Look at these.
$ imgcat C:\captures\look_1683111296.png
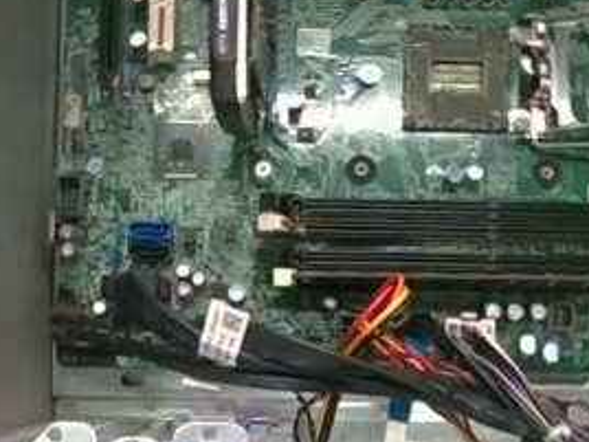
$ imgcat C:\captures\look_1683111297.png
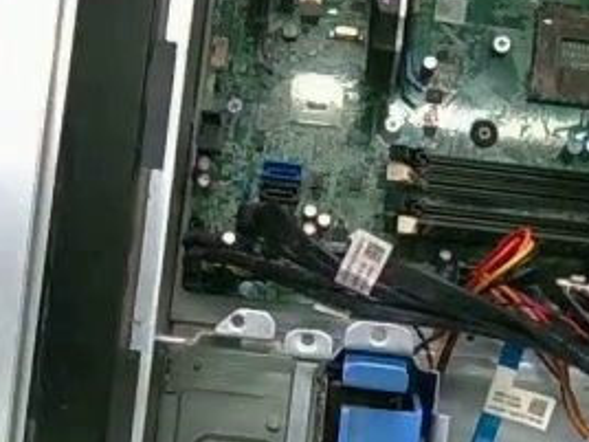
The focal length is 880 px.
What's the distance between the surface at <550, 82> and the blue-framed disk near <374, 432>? 20.9 centimeters
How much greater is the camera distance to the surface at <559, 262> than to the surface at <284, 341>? 13.6 centimeters
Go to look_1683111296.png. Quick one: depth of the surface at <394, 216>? 34.4 centimeters
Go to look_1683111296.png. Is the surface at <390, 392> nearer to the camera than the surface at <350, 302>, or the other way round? the surface at <390, 392>
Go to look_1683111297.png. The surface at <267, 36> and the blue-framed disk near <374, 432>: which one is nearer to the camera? the blue-framed disk near <374, 432>
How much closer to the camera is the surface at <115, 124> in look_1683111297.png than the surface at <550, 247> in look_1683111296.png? 12.8 centimeters
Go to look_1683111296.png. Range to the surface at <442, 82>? 35.9 centimeters
